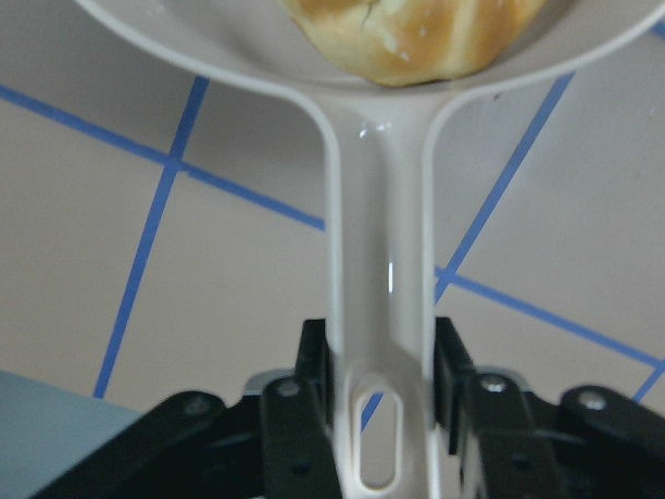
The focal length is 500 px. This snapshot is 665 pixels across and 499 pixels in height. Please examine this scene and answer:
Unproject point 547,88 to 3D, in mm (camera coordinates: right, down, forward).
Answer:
(158, -119, 368)

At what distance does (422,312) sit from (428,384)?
0.020 metres

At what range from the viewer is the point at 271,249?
39.9cm

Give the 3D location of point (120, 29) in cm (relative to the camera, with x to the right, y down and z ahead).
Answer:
(-6.1, -6.3, 14.5)

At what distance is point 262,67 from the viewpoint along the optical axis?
0.573 feet

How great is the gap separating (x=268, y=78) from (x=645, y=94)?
0.340 meters

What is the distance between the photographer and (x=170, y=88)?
0.357m

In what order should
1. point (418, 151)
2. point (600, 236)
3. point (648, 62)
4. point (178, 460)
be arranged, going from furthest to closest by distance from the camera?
point (600, 236) > point (648, 62) > point (418, 151) > point (178, 460)

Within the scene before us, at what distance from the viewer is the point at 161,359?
43.0cm

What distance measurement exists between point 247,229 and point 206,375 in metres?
0.138

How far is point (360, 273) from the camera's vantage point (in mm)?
146

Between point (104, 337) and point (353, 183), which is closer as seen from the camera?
point (353, 183)

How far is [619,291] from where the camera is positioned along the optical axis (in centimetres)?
42.3

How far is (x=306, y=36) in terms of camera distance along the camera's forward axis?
0.580 ft

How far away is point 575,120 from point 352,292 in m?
0.310

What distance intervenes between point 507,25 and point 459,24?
18 mm

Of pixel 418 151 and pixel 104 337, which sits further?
pixel 104 337

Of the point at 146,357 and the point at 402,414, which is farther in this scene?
the point at 146,357

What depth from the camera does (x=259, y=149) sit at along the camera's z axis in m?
0.373

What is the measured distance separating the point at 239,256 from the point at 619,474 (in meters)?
0.332

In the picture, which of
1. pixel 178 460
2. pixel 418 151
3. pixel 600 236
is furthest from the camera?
pixel 600 236

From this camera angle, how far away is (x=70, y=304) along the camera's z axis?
16.22 inches

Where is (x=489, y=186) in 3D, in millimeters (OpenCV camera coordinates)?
(122, -49, 390)
